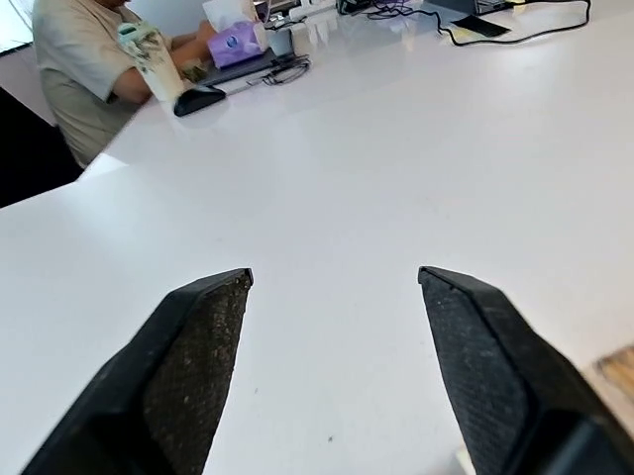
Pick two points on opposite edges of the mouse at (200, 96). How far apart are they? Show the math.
Real size ≈ 9.4 cm
Edges: (174, 107), (218, 89)
Size in the image = sqrt((218 - 174)^2 + (107 - 89)^2) = 48 px
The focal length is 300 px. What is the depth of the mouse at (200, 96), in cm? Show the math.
Distance from the camera = focal length * real size / size in the image = 300 * 9.4 / 48 = 58.8 cm
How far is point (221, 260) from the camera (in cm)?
27.1
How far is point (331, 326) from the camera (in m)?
0.20
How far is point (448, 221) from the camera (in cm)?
23.1
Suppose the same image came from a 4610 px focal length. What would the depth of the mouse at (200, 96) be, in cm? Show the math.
Distance from the camera = focal length * real size / size in the image = 4610 * 9.4 / 48 = 902.8 cm
